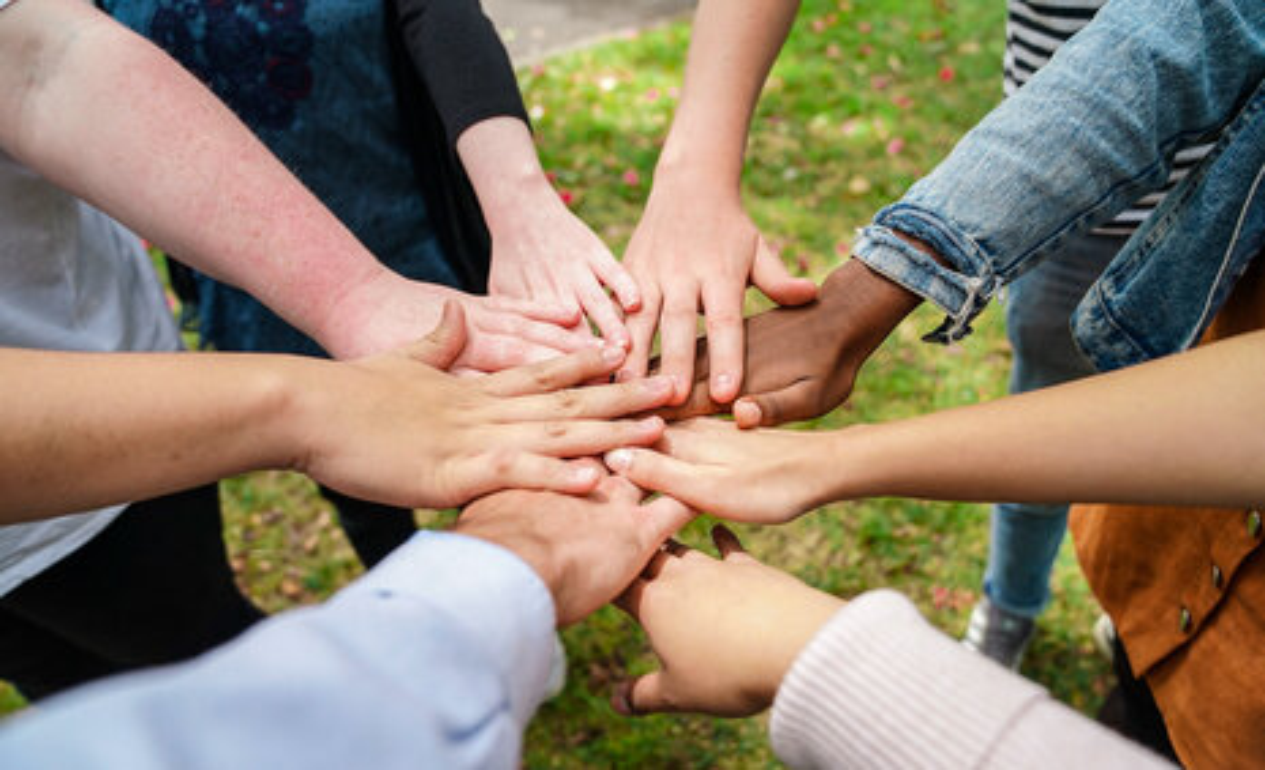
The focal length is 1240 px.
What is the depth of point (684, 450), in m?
0.998
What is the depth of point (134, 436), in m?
0.822
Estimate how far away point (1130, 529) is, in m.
0.973
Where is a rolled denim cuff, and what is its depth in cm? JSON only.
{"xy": [929, 270], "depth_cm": 96.7}
